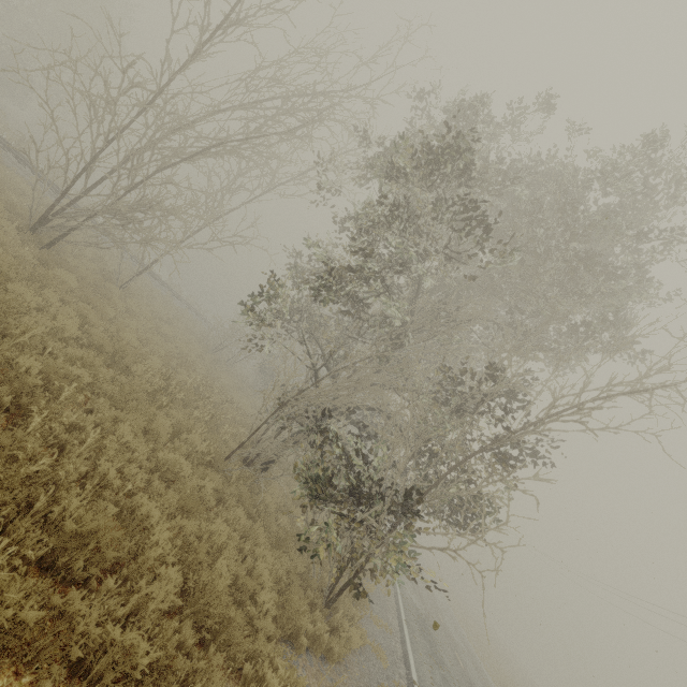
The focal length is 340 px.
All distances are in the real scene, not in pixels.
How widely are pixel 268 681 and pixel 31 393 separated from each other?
5.52 metres

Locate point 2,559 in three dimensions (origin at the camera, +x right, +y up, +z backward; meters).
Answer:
(-2.98, -1.89, -3.01)

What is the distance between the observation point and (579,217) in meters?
9.96

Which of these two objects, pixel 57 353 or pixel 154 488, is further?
pixel 57 353

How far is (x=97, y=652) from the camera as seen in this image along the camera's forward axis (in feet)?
11.1

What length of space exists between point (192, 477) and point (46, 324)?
4.47 m

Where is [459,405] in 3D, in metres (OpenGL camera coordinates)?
(3.15, -1.67, -9.29)

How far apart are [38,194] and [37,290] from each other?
11.7 m

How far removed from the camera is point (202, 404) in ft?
38.9

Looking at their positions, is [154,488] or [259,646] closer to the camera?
[259,646]

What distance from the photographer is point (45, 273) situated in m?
8.79

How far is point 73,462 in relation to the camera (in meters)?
4.70

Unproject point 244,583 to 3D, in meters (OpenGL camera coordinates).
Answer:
(-1.75, -4.23, -6.06)

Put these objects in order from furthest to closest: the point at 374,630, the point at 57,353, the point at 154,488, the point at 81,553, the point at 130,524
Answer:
the point at 374,630
the point at 57,353
the point at 154,488
the point at 130,524
the point at 81,553

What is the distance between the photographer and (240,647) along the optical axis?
470 centimetres

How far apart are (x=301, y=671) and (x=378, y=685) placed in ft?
10.2

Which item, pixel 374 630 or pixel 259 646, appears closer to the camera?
pixel 259 646

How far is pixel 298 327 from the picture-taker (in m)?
14.2

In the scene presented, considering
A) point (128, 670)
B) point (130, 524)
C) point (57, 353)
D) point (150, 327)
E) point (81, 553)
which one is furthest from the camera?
point (150, 327)

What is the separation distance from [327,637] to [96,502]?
16.9 feet

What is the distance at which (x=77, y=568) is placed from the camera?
152 inches

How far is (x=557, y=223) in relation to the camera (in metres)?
10.3
